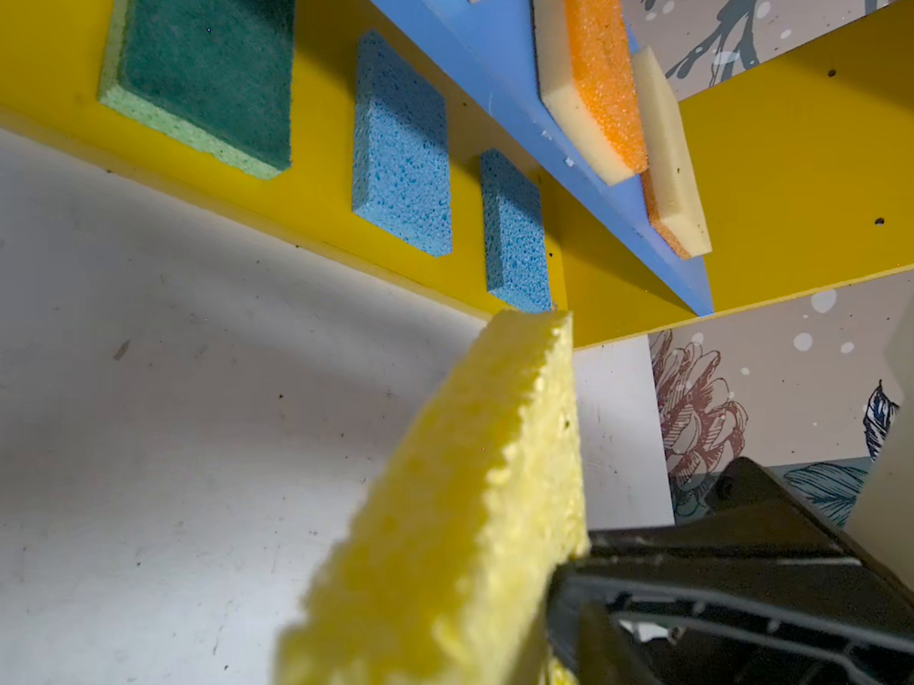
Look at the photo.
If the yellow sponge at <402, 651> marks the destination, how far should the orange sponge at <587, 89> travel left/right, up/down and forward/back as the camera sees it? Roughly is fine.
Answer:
Left 4 centimetres, down 11 centimetres, back 16 centimetres.
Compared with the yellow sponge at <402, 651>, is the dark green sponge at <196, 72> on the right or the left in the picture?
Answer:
Left.
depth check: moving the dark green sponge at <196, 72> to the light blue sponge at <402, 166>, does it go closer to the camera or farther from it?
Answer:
Farther.
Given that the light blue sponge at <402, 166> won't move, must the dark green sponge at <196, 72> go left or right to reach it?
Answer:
Right.
